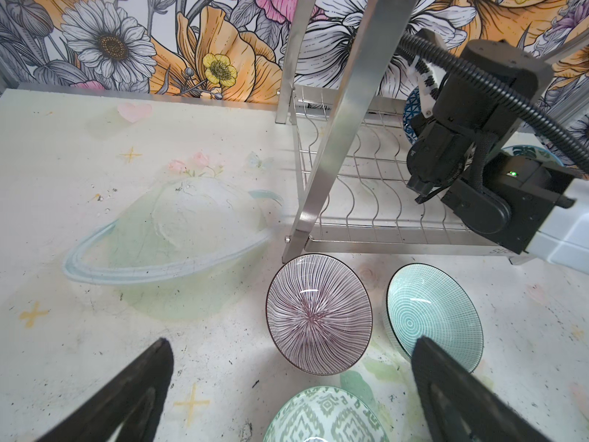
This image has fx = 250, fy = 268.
[request] Tool tip moves 100 mm along its heading. Still short of the grey-green lattice bowl at (429, 306) afterwards?
[reply] yes
[request] Should the TCP slide left or right to align with the grey-green lattice bowl at (429, 306)?
[reply] right
[request] Is the target, the round purple-lined bowl at (319, 309), left or right of where the fingers are?
[reply] right
[request] The round purple-lined bowl at (319, 309) is how far from the camera? In millimeters, please. Number only.
[reply] 304
